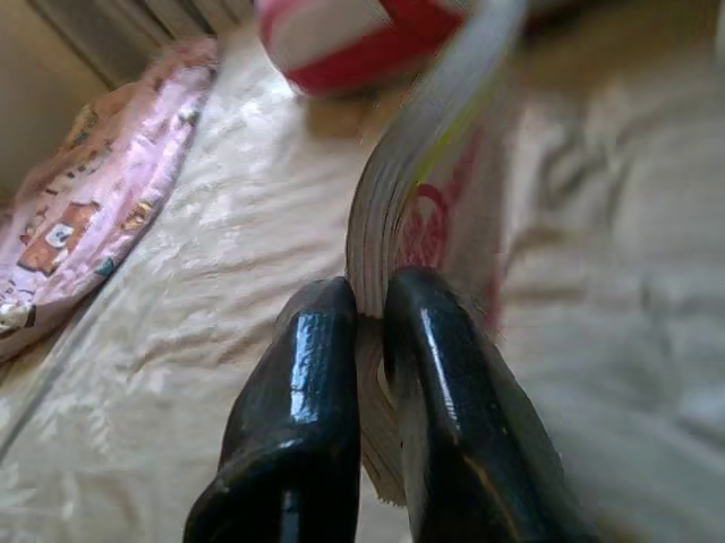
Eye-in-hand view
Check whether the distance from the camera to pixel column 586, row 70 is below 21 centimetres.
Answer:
no
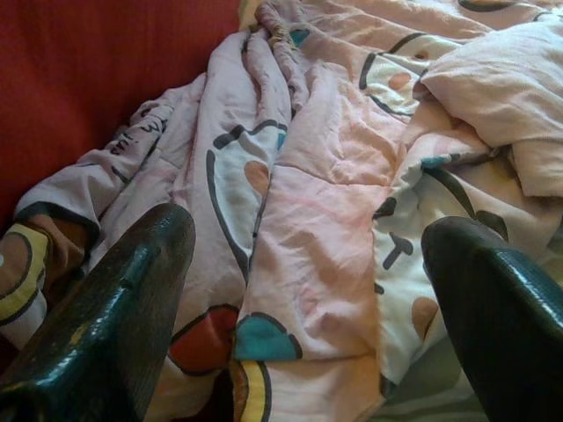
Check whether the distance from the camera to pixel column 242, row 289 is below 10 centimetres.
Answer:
no
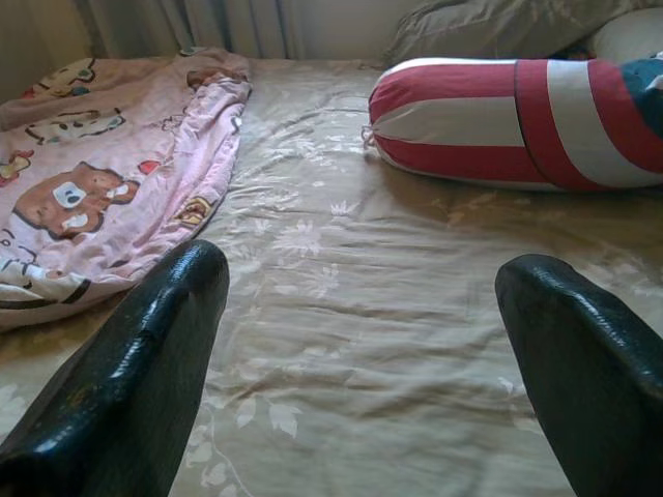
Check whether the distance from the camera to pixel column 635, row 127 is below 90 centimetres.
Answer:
yes
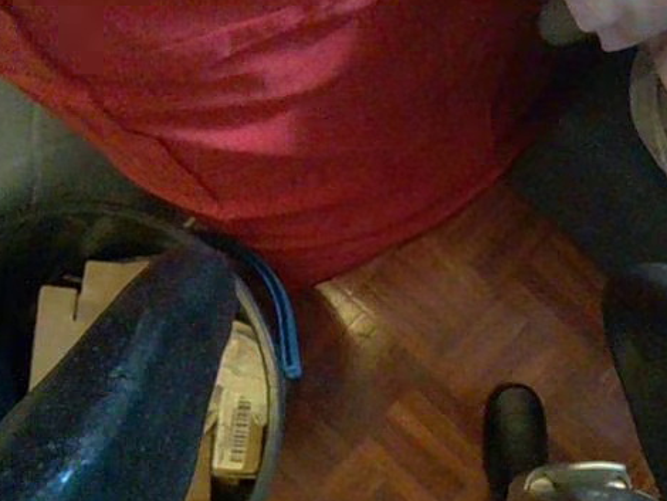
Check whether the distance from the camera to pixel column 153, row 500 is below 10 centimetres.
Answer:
yes
